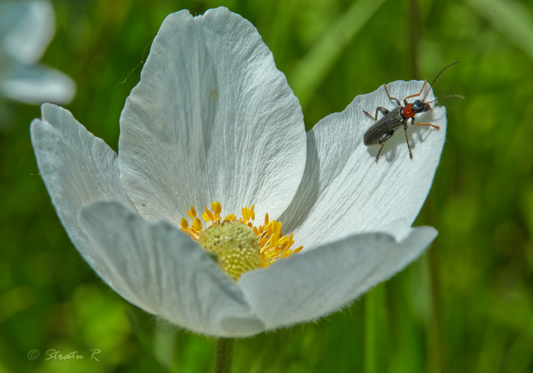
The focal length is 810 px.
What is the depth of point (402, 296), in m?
0.131
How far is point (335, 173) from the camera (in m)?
0.117
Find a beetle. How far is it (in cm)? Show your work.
Location: (399, 117)
Opposite edges: (365, 144), (458, 62)
Apparent span = sqrt((458 - 365)^2 + (144 - 62)^2) = 124 px
True span ≈ 1.7 cm
Distance = focal length * true span / apparent span = 810 * 1.7 / 124 = 11.1 cm
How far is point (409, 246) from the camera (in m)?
0.089
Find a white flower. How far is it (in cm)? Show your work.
Location: (236, 164)
Opposite edges: (38, 154), (434, 231)
Apparent span = sqrt((434 - 38)^2 + (231 - 154)^2) = 403 px
True span ≈ 5.6 cm
Distance = focal length * true span / apparent span = 810 * 5.6 / 403 = 11.3 cm
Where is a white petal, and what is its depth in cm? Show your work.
Location: (210, 122)
Opposite edges: (210, 10), (210, 202)
Apparent span = 202 - 10 = 192 px
True span ≈ 2.8 cm
Distance = focal length * true span / apparent span = 810 * 2.8 / 192 = 11.8 cm
